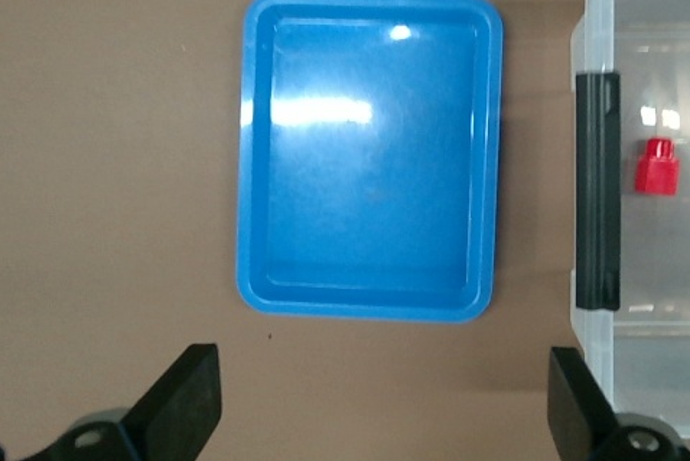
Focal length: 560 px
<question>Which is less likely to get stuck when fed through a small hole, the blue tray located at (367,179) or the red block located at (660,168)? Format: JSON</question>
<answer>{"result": "the red block"}</answer>
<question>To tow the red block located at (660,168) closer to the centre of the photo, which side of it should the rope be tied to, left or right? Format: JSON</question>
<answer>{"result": "left"}</answer>
